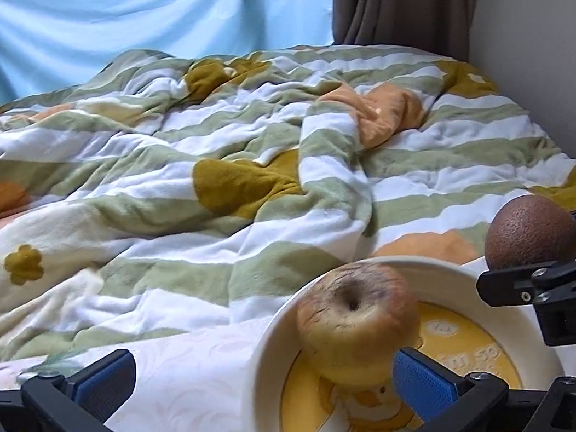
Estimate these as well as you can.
Query: Sorting the kiwi and the yellowish apple by pixel row counted from the top, smallest first, which ends up first in the list: the kiwi or the yellowish apple?
Result: the kiwi
Query: Moving the floral cloth at pixel (188, 381) which way, left or right, would make it less off-centre in the picture?
Result: right
Query: If I drag the kiwi straight away from the yellowish apple, which way does it move in the image, right or left?
Result: right
Query: From the camera's viewpoint, should the yellowish apple be moved left or right to close the sideways gap to the kiwi?
Result: right
